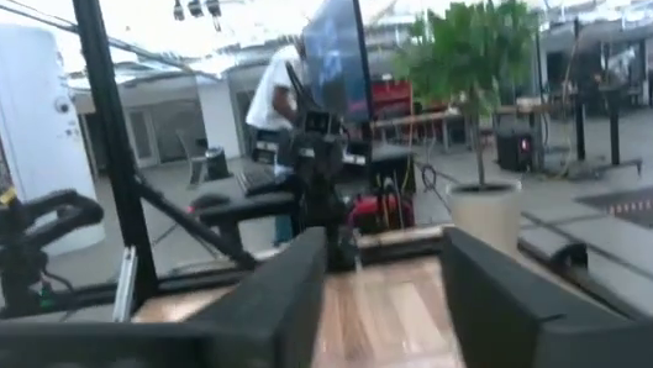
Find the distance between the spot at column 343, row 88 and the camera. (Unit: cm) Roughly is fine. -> 117 cm
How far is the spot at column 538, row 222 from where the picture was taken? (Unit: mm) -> 2530 mm
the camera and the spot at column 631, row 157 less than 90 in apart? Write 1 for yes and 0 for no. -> 0
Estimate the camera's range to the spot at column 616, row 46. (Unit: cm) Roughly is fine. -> 384 cm
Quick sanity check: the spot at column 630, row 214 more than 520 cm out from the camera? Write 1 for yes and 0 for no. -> 0
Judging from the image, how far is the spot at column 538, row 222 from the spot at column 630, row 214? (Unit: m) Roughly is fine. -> 0.55 m
